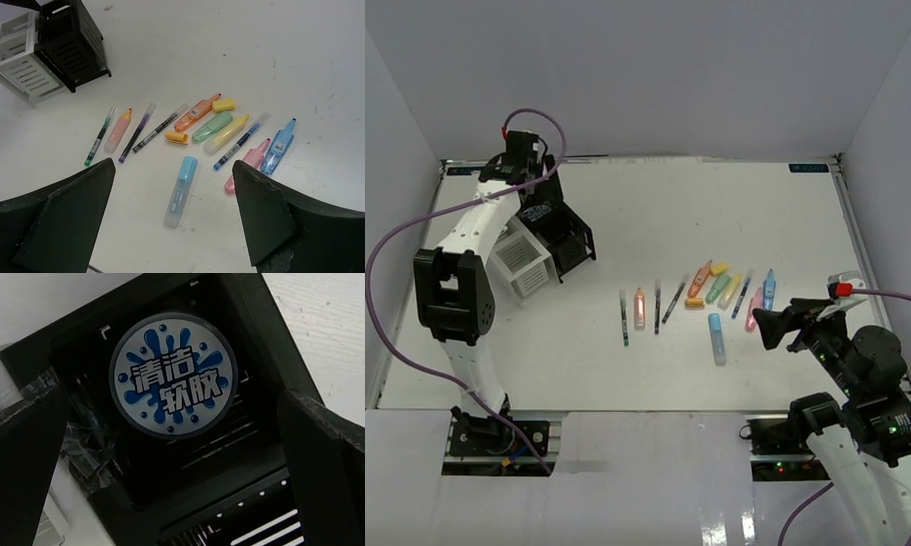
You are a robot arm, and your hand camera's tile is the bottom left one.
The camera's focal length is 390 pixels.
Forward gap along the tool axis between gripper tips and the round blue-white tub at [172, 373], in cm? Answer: Still 3.0 cm.
